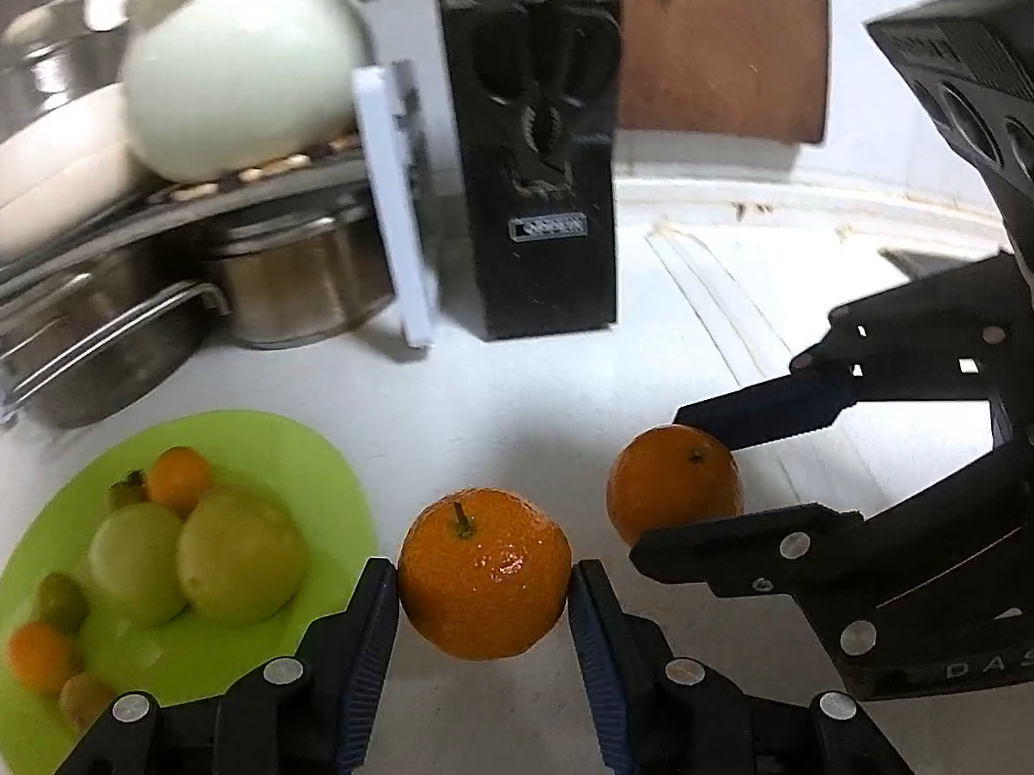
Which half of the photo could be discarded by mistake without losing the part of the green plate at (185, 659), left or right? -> right
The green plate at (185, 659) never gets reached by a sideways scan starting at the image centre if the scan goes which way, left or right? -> right
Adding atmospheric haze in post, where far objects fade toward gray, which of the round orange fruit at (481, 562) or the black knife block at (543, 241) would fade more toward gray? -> the black knife block
